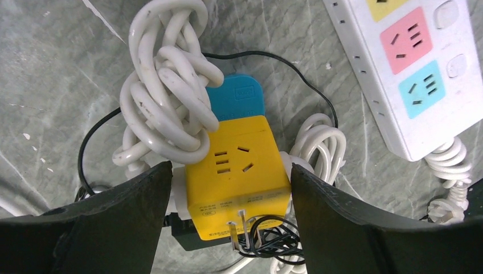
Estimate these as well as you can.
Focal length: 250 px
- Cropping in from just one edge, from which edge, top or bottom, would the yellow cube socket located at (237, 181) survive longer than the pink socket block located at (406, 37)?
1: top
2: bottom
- 1
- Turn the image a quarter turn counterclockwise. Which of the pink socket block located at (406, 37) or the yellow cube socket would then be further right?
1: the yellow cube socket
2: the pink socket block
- 1
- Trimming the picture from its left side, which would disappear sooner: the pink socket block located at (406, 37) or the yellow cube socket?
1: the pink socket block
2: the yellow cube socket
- 2
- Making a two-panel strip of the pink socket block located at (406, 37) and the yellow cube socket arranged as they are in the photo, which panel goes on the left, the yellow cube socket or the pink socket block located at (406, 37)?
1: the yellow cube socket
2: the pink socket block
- 1
